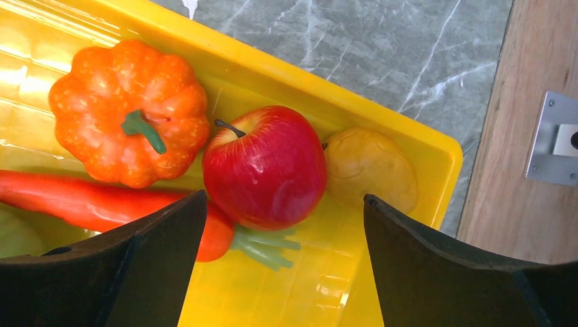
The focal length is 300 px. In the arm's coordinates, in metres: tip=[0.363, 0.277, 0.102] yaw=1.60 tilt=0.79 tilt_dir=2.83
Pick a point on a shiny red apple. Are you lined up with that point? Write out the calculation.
Shiny red apple: pixel (266, 167)
Where the gripper would land if lowered vertically: (273, 191)
Offset right in the picture ≈ -0.004 m
Offset up in the picture ≈ 0.014 m
Picture right, in the arm's axes = (cos(yaw), sin(yaw)) = (cos(1.60), sin(1.60)) = (-0.029, 1.000)
Picture up, in the arm's axes = (-sin(yaw), cos(yaw)) = (-1.000, -0.029)
Move = offset right × picture right + offset up × picture up = -0.004 × (-0.029, 1.000) + 0.014 × (-1.000, -0.029) = (-0.014, -0.004) m
New position = tip + move = (0.363, 0.277) + (-0.014, -0.004) = (0.349, 0.273) m
Length of the move = √((-0.014)² + (-0.004)²) = 0.015 m
Lined up (within 0.02 m)? 0.015 < 0.02, so yes
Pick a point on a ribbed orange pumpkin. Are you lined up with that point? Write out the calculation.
Ribbed orange pumpkin: pixel (130, 110)
Where the gripper would land if lowered vertically: (273, 191)
Offset right in the picture ≈ -0.072 m
Offset up in the picture ≈ 0.045 m
Picture right, in the arm's axes = (cos(yaw), sin(yaw)) = (cos(1.60), sin(1.60)) = (-0.029, 1.000)
Picture up, in the arm's axes = (-sin(yaw), cos(yaw)) = (-1.000, -0.029)
Move = offset right × picture right + offset up × picture up = -0.072 × (-0.029, 1.000) + 0.045 × (-1.000, -0.029) = (-0.043, -0.073) m
New position = tip + move = (0.363, 0.277) + (-0.043, -0.073) = (0.320, 0.204) m
Length of the move = √((-0.043)² + (-0.073)²) = 0.085 m
Lined up (within 0.02 m)? 0.085 ≥ 0.02, so no
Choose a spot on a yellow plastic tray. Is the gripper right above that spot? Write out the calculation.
Yellow plastic tray: pixel (382, 116)
Where the gripper would land if lowered vertically: (273, 191)
Offset right in the picture ≈ 0.075 m
Offset up in the picture ≈ 0.043 m
Picture right, in the arm's axes = (cos(yaw), sin(yaw)) = (cos(1.60), sin(1.60)) = (-0.029, 1.000)
Picture up, in the arm's axes = (-sin(yaw), cos(yaw)) = (-1.000, -0.029)
Move = offset right × picture right + offset up × picture up = 0.075 × (-0.029, 1.000) + 0.043 × (-1.000, -0.029) = (-0.045, 0.074) m
New position = tip + move = (0.363, 0.277) + (-0.045, 0.074) = (0.318, 0.351) m
Length of the move = √((-0.045)² + 0.074²) = 0.087 m
Lined up (within 0.02 m)? 0.087 ≥ 0.02, so no
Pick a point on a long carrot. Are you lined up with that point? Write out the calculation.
Long carrot: pixel (82, 200)
Where the gripper would land if lowered vertically: (273, 191)
Offset right in the picture ≈ -0.104 m
Offset up in the picture ≈ -0.005 m
Picture right, in the arm's axes = (cos(yaw), sin(yaw)) = (cos(1.60), sin(1.60)) = (-0.029, 1.000)
Picture up, in the arm's axes = (-sin(yaw), cos(yaw)) = (-1.000, -0.029)
Move = offset right × picture right + offset up × picture up = -0.104 × (-0.029, 1.000) + (-0.005) × (-1.000, -0.029) = (0.008, -0.104) m
New position = tip + move = (0.363, 0.277) + (0.008, -0.104) = (0.371, 0.173) m
Length of the move = √(0.008² + (-0.104)²) = 0.104 m
Lined up (within 0.02 m)? 0.104 ≥ 0.02, so no
